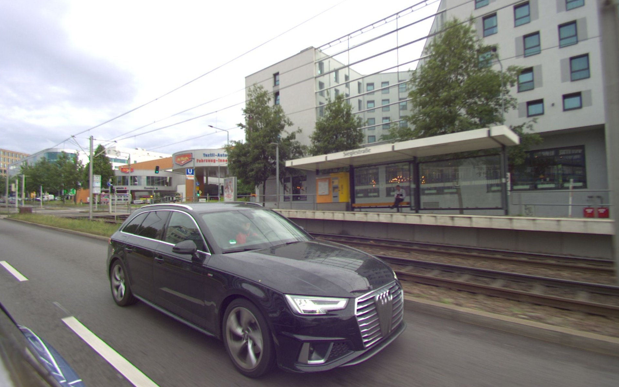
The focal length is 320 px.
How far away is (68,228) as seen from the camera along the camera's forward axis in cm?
1560

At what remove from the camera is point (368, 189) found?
1684 centimetres

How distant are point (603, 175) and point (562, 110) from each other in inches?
234

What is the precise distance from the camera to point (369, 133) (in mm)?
52666

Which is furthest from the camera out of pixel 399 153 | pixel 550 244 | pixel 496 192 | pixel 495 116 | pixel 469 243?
pixel 496 192

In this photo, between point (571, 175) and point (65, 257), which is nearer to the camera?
point (65, 257)

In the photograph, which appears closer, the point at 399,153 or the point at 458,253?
the point at 458,253

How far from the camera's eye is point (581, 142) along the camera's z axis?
2705 centimetres

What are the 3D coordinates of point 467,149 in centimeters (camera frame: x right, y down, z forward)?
(646, -176, 1336)

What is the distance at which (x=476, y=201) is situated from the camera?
1262 inches

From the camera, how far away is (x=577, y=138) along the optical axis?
27.2 m

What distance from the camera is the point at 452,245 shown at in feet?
40.0

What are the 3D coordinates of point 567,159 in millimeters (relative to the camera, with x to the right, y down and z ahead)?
(21913, -2813, 27779)

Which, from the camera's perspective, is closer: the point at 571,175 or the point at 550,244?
the point at 550,244

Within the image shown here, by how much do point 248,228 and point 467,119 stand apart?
20688 mm

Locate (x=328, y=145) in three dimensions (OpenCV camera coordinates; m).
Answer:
(1.89, -4.69, 32.39)

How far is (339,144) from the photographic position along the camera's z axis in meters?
30.9

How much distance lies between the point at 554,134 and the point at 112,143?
4028cm

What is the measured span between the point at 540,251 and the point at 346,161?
28.0ft

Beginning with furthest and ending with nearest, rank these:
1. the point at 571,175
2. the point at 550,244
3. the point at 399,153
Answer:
the point at 571,175, the point at 399,153, the point at 550,244

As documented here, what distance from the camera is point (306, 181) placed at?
46356mm

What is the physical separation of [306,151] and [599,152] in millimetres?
27783

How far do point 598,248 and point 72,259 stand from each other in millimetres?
14468
